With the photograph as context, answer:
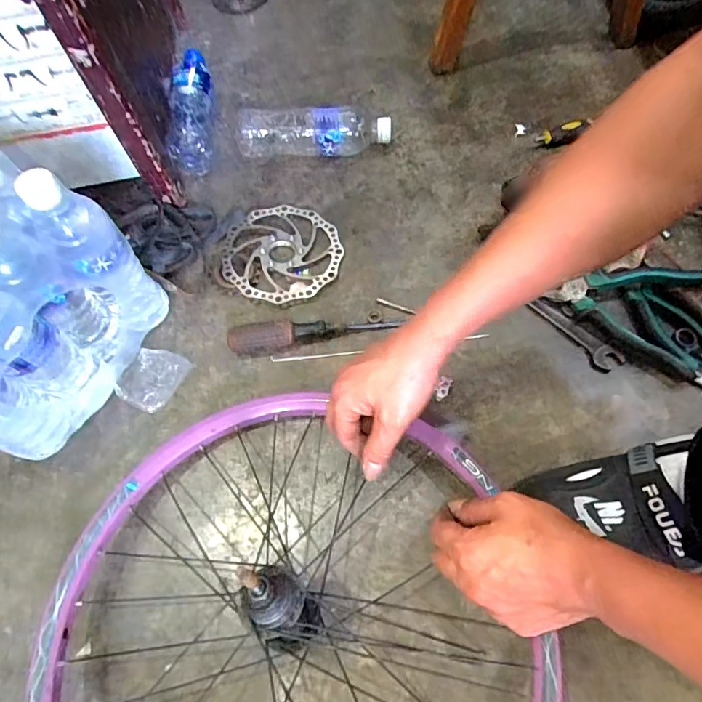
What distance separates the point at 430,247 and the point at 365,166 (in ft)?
0.53

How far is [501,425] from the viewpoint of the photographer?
0.51 meters

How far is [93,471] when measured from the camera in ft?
1.71

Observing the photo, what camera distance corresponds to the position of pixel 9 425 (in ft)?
1.50

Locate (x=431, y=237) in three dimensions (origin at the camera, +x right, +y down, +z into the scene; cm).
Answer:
(10.4, -14.7, 62.8)

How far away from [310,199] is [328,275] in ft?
0.42

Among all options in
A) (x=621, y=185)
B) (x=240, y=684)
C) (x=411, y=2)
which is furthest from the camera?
(x=411, y=2)

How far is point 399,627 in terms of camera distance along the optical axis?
1.431 feet

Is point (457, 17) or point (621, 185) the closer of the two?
point (621, 185)

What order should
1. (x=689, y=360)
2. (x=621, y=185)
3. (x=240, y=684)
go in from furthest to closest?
(x=689, y=360) → (x=240, y=684) → (x=621, y=185)

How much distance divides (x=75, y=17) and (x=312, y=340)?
37.6 centimetres

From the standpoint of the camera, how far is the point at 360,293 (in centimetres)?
59.6

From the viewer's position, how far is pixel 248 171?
701 millimetres

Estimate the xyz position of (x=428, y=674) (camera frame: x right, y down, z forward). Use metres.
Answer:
(0.068, 0.283, 0.422)

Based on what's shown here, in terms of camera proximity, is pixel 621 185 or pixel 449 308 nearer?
pixel 621 185

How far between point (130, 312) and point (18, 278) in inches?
5.31

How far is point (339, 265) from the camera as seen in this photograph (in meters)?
0.61

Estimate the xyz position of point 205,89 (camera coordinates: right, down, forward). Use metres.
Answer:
(-0.221, -0.397, 0.733)

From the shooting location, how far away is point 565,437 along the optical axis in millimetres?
503

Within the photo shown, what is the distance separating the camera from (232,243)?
2.028ft

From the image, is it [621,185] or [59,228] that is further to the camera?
[59,228]

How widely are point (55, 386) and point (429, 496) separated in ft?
1.27

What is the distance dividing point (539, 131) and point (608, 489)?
51.8 cm
